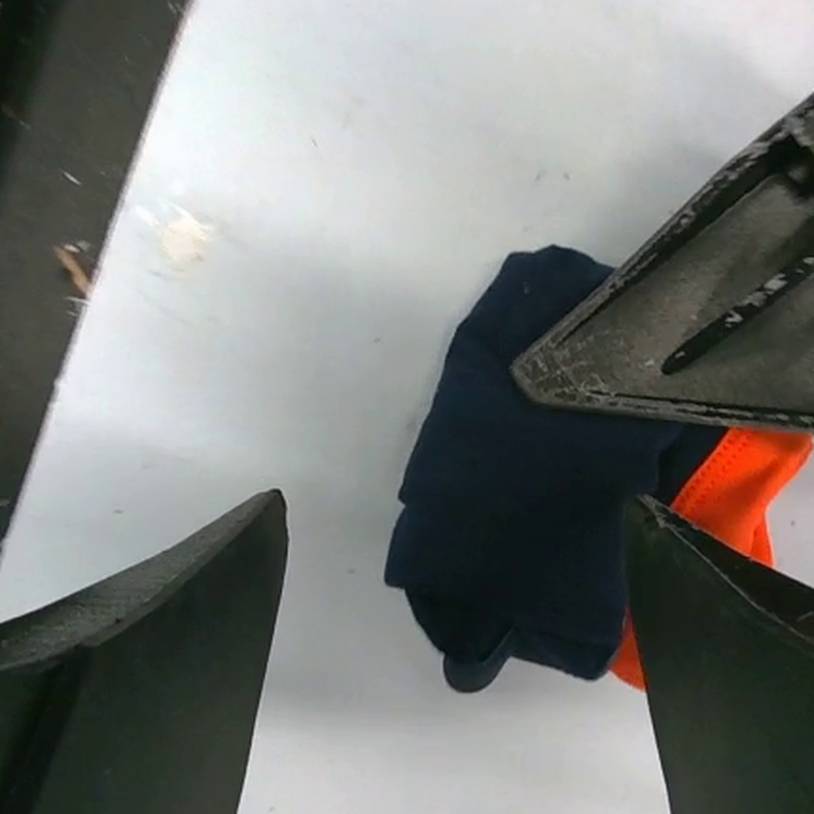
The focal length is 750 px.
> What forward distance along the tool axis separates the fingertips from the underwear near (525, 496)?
~0.018 m
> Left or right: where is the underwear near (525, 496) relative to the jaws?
right
